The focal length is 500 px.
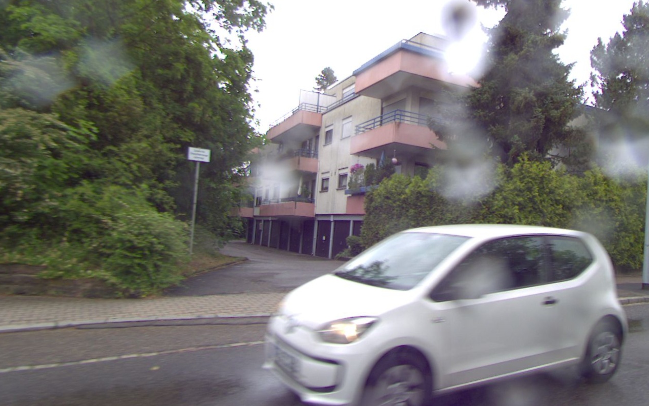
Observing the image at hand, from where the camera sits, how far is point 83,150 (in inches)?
399

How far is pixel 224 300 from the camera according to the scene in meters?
8.19

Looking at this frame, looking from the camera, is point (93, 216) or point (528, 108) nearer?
point (93, 216)

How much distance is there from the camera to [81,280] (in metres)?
8.54

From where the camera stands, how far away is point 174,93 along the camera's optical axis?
577 inches

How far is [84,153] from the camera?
10.5 m

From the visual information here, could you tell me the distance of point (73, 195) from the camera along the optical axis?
32.4 ft

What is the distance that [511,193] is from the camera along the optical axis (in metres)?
12.2

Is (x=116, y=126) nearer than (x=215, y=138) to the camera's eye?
Yes

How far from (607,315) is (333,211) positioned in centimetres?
2454

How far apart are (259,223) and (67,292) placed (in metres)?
36.3

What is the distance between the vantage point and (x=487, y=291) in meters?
4.08

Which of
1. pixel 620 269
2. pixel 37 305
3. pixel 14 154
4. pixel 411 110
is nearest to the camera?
pixel 620 269

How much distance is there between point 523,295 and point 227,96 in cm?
1169

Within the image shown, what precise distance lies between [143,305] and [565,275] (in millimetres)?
6003

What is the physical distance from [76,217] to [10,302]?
6.11 ft

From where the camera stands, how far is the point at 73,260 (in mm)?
8900

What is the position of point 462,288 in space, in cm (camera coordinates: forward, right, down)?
(394, 111, 66)

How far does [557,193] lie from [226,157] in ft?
30.1

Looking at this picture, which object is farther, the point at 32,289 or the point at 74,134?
the point at 74,134

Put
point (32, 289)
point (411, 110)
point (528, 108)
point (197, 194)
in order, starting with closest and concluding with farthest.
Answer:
point (32, 289), point (528, 108), point (197, 194), point (411, 110)

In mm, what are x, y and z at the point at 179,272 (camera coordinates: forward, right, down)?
(10217, -2811, 1327)

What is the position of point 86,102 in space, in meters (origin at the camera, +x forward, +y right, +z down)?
(10.59, -4.65, -1.89)
